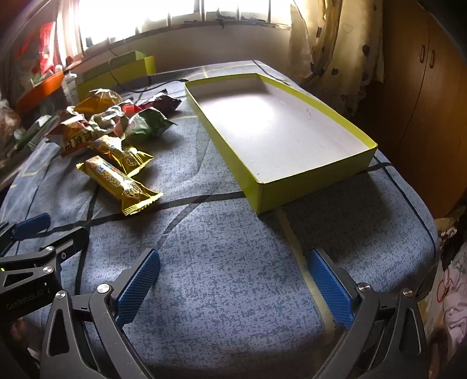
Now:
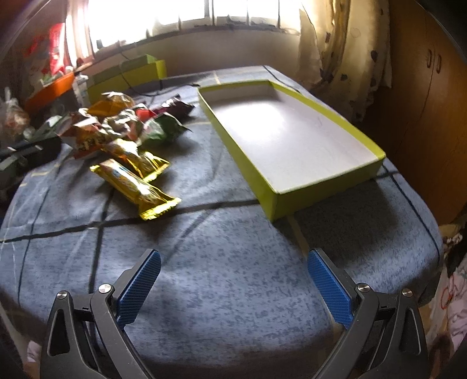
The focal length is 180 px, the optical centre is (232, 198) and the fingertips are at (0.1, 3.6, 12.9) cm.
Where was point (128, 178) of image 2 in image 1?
[112, 174]
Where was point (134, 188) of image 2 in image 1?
[117, 183]
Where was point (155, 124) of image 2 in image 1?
[139, 119]
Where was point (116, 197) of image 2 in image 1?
[101, 194]
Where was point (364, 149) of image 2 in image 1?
[355, 141]
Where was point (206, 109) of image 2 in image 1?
[192, 103]
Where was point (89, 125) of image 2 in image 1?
[75, 123]
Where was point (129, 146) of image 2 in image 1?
[114, 142]
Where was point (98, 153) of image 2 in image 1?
[84, 150]
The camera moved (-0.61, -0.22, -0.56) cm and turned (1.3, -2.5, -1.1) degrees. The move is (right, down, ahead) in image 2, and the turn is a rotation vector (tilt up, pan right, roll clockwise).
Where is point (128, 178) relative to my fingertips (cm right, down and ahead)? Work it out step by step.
Match in image 1: (112, 174)
Lens distortion: too large to triangulate
Depth by eye ~ 14.8 cm
Right of the camera ~ -9.7 cm
Down from the camera ~ -1.9 cm
Offset = (right, down, depth) - fingertips = (-9.7, -1.9, 14.8) - (0.1, 3.6, 12.9) = (-9.8, -5.5, 1.9) cm
Between the fingers? no
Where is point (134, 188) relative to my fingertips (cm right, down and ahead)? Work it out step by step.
Match in image 1: (117, 183)
Lens distortion: too large to triangulate
Depth by eye ~ 13.9 cm
Right of the camera ~ -8.5 cm
Down from the camera ~ -0.9 cm
Offset = (right, down, depth) - fingertips = (-8.5, -0.9, 13.9) - (0.1, 3.6, 12.9) = (-8.6, -4.5, 1.0) cm
Between the fingers? no
